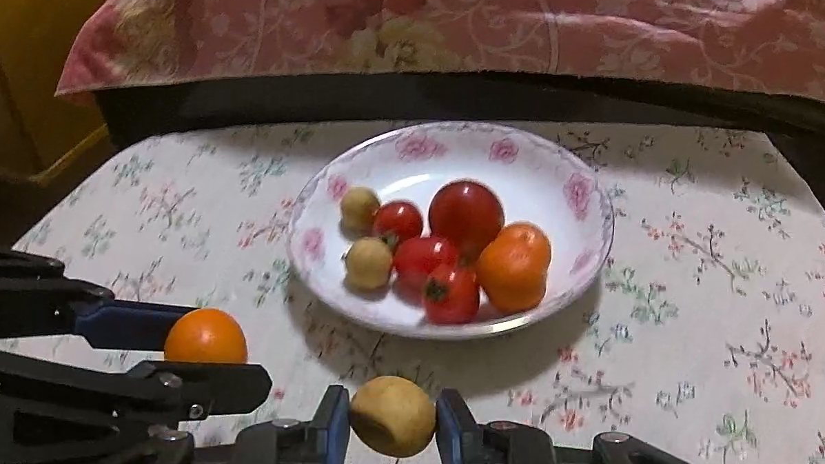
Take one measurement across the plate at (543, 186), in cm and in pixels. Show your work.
True span ≈ 17.9 cm
Edge pixels: (289, 230), (613, 230)
Apparent span = 613 − 289 = 324 px
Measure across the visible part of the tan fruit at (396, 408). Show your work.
True span ≈ 2.2 cm
Edge pixels: (376, 451), (410, 382)
Apparent span = √((410 − 376)² + (451 − 382)²) = 77 px
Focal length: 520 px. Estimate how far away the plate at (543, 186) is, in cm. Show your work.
Distance from the camera = focal length × true span ÷ apparent span = 520 × 17.9 ÷ 324 = 28.7 cm
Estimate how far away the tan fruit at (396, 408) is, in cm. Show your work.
Distance from the camera = focal length × true span ÷ apparent span = 520 × 2.2 ÷ 77 = 14.9 cm
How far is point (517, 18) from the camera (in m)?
0.316
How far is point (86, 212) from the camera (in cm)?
38.5
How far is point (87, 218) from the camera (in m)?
0.379
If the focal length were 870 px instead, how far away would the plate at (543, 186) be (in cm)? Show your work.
Distance from the camera = focal length × true span ÷ apparent span = 870 × 17.9 ÷ 324 = 48.1 cm
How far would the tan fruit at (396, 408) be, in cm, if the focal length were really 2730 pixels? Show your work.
Distance from the camera = focal length × true span ÷ apparent span = 2730 × 2.2 ÷ 77 = 78.0 cm
